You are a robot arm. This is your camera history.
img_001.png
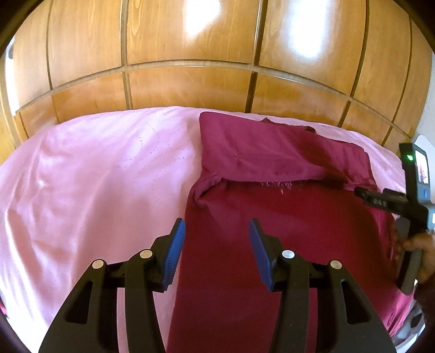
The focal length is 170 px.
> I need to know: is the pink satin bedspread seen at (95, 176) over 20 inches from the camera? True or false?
false
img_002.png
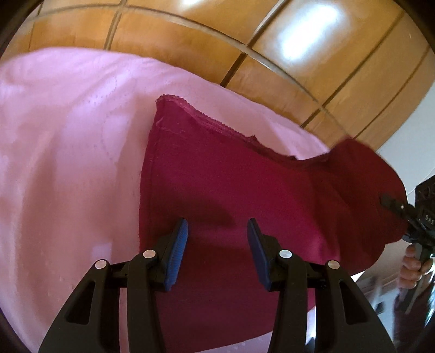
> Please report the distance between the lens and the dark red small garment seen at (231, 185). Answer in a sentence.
The dark red small garment seen at (231, 185) appears at a camera distance of 6.5 inches.
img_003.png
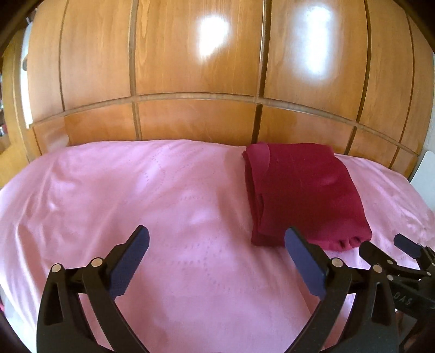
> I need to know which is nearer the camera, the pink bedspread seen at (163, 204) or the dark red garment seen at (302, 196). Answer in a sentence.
Between the pink bedspread seen at (163, 204) and the dark red garment seen at (302, 196), the lens is nearest to the dark red garment.
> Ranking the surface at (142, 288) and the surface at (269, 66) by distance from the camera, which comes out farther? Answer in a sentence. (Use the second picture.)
Ranking the surface at (142, 288) and the surface at (269, 66) by depth, the farther comes out as the surface at (269, 66).
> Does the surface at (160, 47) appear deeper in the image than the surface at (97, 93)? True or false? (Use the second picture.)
true
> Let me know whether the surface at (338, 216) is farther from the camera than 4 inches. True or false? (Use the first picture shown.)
true
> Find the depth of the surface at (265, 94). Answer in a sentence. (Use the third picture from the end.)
Relative to the camera, the surface at (265, 94) sits at a depth of 17.5 inches.
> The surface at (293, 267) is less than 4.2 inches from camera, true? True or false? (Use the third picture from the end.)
true
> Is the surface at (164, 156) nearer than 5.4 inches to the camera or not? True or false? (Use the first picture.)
false
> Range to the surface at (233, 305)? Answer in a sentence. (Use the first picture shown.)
The distance from the camera to the surface at (233, 305) is 4.5 inches.
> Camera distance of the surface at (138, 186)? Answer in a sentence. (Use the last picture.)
As far as I can tell, the surface at (138, 186) is 11.9 inches from the camera.
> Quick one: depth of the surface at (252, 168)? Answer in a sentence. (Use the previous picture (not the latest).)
The picture puts the surface at (252, 168) at a depth of 7.5 inches.
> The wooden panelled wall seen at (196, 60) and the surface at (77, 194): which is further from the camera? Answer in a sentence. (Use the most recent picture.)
Of the wooden panelled wall seen at (196, 60) and the surface at (77, 194), the more distant from the viewpoint is the wooden panelled wall seen at (196, 60).
